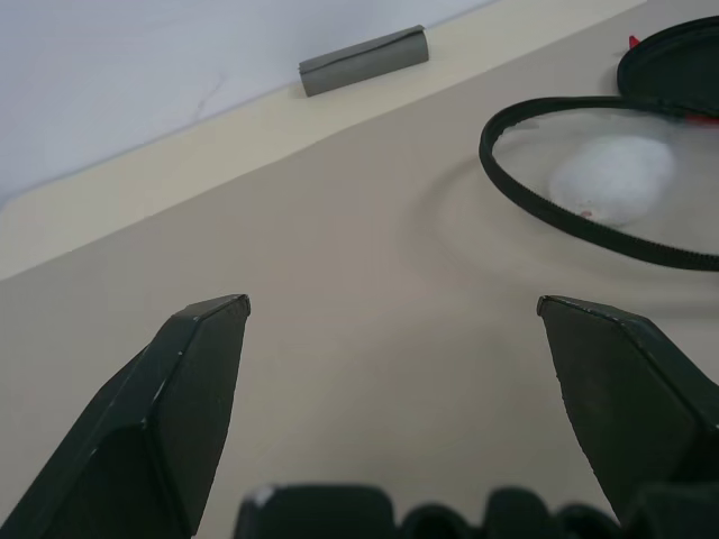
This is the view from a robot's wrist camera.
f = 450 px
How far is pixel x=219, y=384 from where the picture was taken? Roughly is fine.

About 8 centimetres.

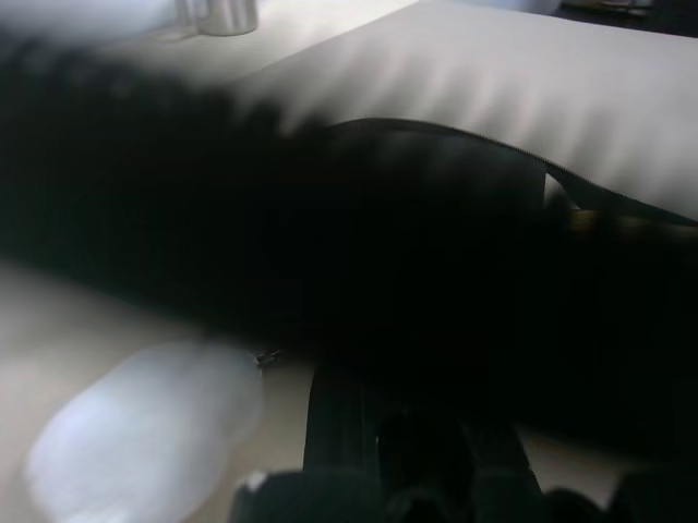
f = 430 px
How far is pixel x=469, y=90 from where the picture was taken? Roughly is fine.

About 38 centimetres.

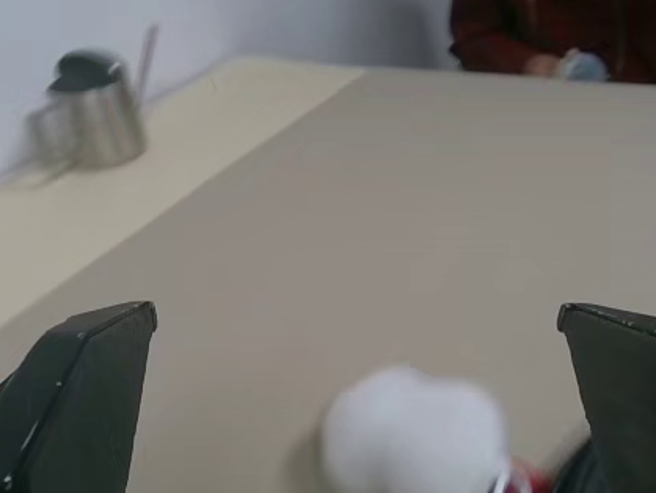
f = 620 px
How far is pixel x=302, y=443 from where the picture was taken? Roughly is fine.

About 27 centimetres.

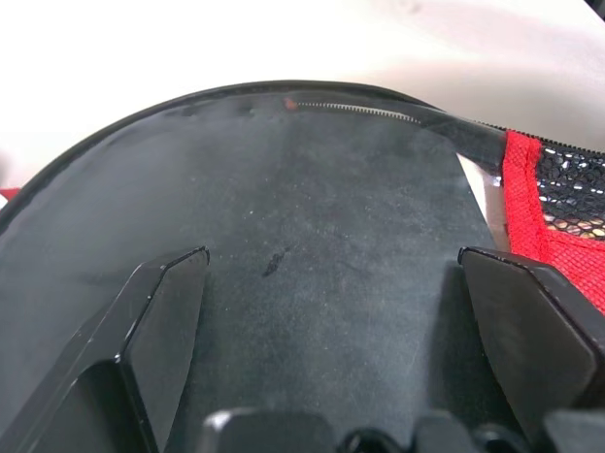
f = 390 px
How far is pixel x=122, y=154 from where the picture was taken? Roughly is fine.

About 14 centimetres.

